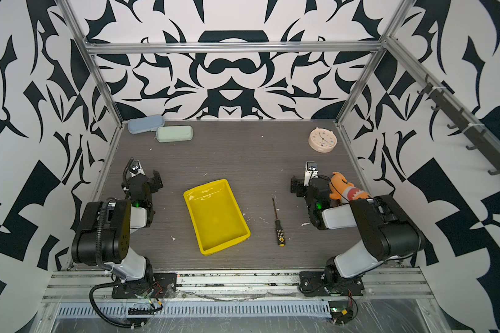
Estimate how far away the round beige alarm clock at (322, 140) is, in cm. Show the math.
Real size ≈ 13.6 cm
Endpoints: (308, 138), (337, 143)
Size in pixels = √((337 - 308)² + (143 - 138)²) = 29 px
Focal length ≈ 230 px
Depth = focal length × real size / size in pixels = 230 × 13.6 / 29 = 107.9 cm
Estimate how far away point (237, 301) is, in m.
0.728
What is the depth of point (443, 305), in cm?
72.1
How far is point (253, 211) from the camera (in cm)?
92.2
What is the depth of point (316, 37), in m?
0.938
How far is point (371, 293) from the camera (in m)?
0.736
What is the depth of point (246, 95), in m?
1.160
